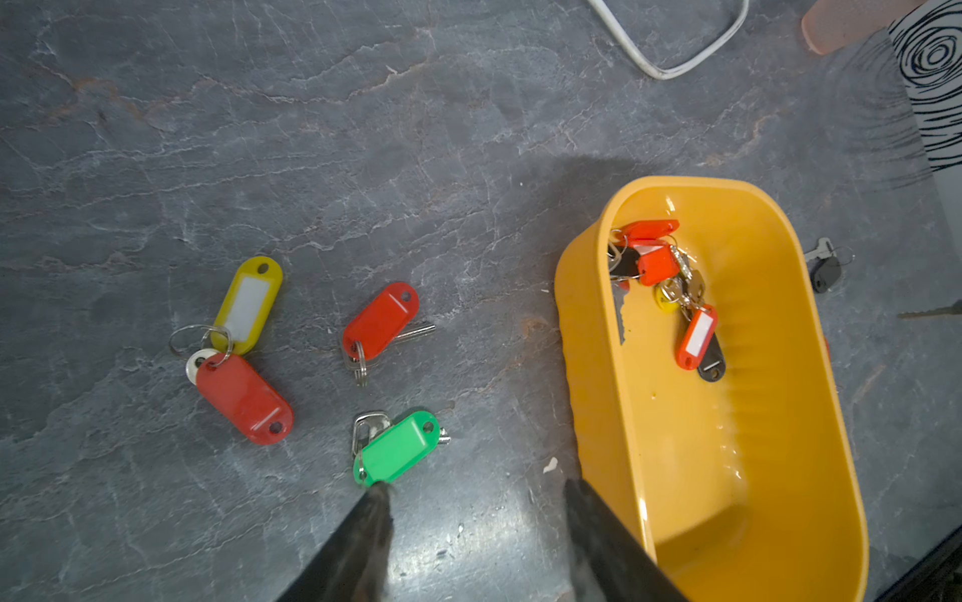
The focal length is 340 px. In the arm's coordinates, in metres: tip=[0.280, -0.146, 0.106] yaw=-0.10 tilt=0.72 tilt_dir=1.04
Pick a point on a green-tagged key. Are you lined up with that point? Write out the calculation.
Green-tagged key: pixel (399, 446)
Where the gripper would land if lowered straight down: (416, 433)
Gap right in the image ≈ -0.009 m
Gap up in the image ≈ -0.006 m
Image right, in the arm's axes = (cos(yaw), sin(yaw)) = (cos(-0.10), sin(-0.10)) = (0.995, -0.100)
Image up, in the arm's axes = (-sin(yaw), cos(yaw)) = (0.100, 0.995)
Move = gap right · image right + gap up · image up = -0.009 · (0.995, -0.100) + (-0.006) · (0.100, 0.995) = (-0.010, -0.005) m
New position = tip + move = (0.280, -0.146) + (-0.010, -0.005) = (0.270, -0.151) m
Distance to move = √((-0.010)² + (-0.005)²) = 0.011 m
Lined up (within 0.02 m)? 0.011 < 0.02, so yes
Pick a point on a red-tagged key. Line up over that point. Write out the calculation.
Red-tagged key: pixel (235, 390)
Where the gripper would land if lowered straight down: (416, 433)
Gap right in the image ≈ -0.087 m
Gap up in the image ≈ 0.023 m
Image right, in the arm's axes = (cos(yaw), sin(yaw)) = (cos(-0.10), sin(-0.10)) = (0.995, -0.100)
Image up, in the arm's axes = (-sin(yaw), cos(yaw)) = (0.100, 0.995)
Move = gap right · image right + gap up · image up = -0.087 · (0.995, -0.100) + 0.023 · (0.100, 0.995) = (-0.084, 0.032) m
New position = tip + move = (0.280, -0.146) + (-0.084, 0.032) = (0.196, -0.114) m
Distance to move = √((-0.084)² + 0.032²) = 0.090 m
Lined up to begin with (within 0.02 m)? 0.090 ≥ 0.02, so no
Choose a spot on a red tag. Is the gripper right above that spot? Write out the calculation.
Red tag: pixel (693, 347)
Where the gripper would land if lowered straight down: (416, 433)
Gap right in the image ≈ 0.202 m
Gap up in the image ≈ 0.046 m
Image right, in the arm's axes = (cos(yaw), sin(yaw)) = (cos(-0.10), sin(-0.10)) = (0.995, -0.100)
Image up, in the arm's axes = (-sin(yaw), cos(yaw)) = (0.100, 0.995)
Move = gap right · image right + gap up · image up = 0.202 · (0.995, -0.100) + 0.046 · (0.100, 0.995) = (0.206, 0.026) m
New position = tip + move = (0.280, -0.146) + (0.206, 0.026) = (0.486, -0.120) m
Distance to move = √(0.206² + 0.026²) = 0.208 m
Lined up (within 0.02 m)? 0.208 ≥ 0.02, so no
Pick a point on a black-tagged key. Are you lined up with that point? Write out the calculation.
Black-tagged key: pixel (826, 272)
Where the gripper would land if lowered straight down: (416, 433)
Gap right in the image ≈ 0.403 m
Gap up in the image ≈ 0.119 m
Image right, in the arm's axes = (cos(yaw), sin(yaw)) = (cos(-0.10), sin(-0.10)) = (0.995, -0.100)
Image up, in the arm's axes = (-sin(yaw), cos(yaw)) = (0.100, 0.995)
Move = gap right · image right + gap up · image up = 0.403 · (0.995, -0.100) + 0.119 · (0.100, 0.995) = (0.413, 0.078) m
New position = tip + move = (0.280, -0.146) + (0.413, 0.078) = (0.693, -0.068) m
Distance to move = √(0.413² + 0.078²) = 0.420 m
Lined up (within 0.02 m)? 0.420 ≥ 0.02, so no
